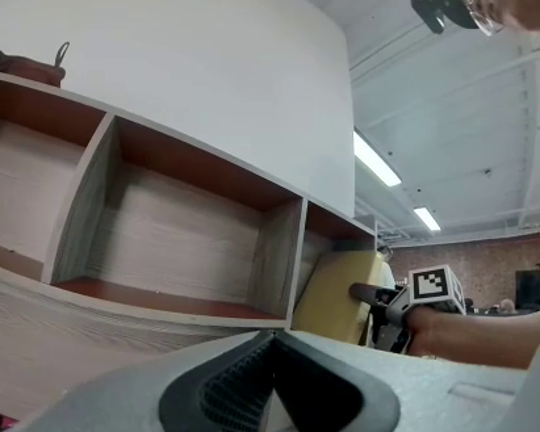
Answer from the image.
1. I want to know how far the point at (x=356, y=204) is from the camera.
about 3.476 m
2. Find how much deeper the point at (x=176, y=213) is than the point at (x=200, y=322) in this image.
about 0.131 m
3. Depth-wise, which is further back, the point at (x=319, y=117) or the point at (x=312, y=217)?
the point at (x=319, y=117)
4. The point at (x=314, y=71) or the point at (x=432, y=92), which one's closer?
the point at (x=314, y=71)
